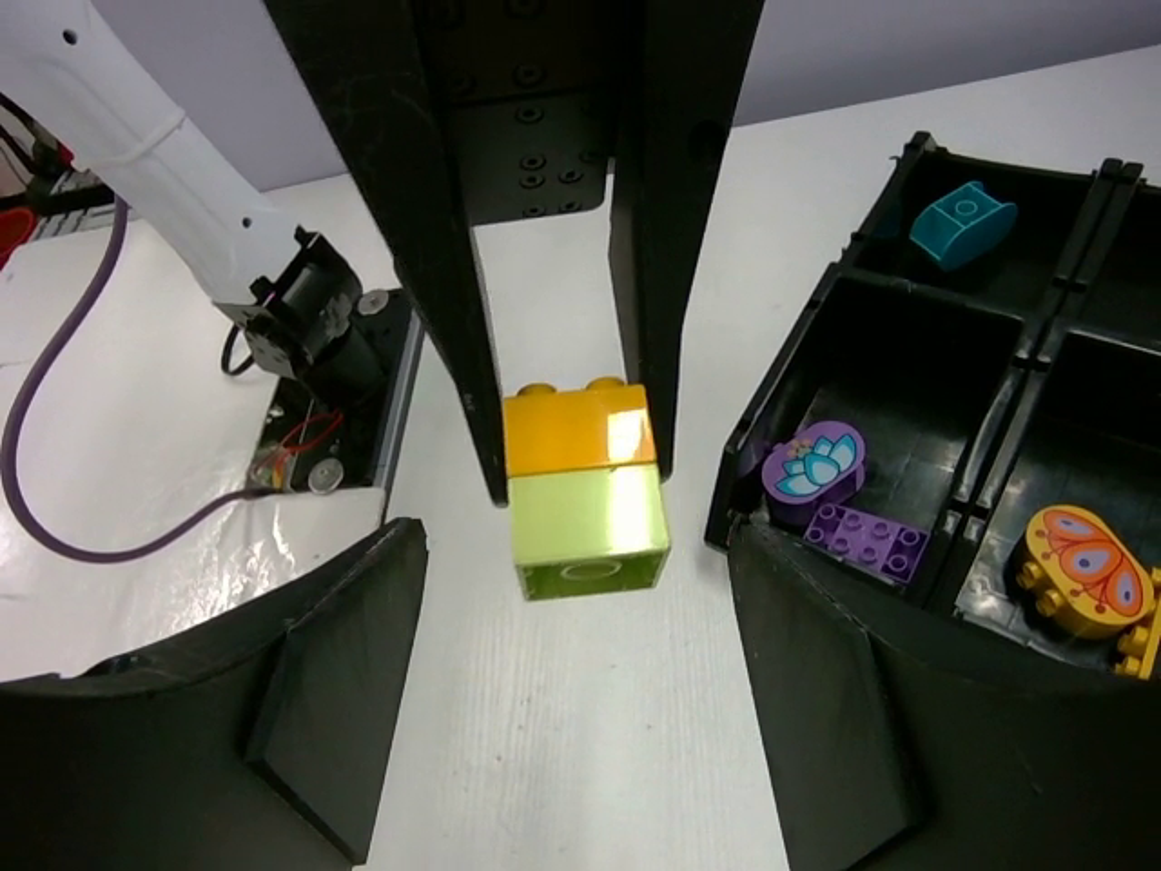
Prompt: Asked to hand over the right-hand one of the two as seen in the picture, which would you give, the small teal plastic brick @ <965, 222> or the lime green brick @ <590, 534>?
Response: the small teal plastic brick

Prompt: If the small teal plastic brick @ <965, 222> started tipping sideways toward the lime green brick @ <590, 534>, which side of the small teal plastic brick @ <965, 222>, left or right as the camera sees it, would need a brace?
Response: left

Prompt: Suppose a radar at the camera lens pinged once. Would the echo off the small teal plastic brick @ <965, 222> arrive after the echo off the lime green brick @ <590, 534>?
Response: yes

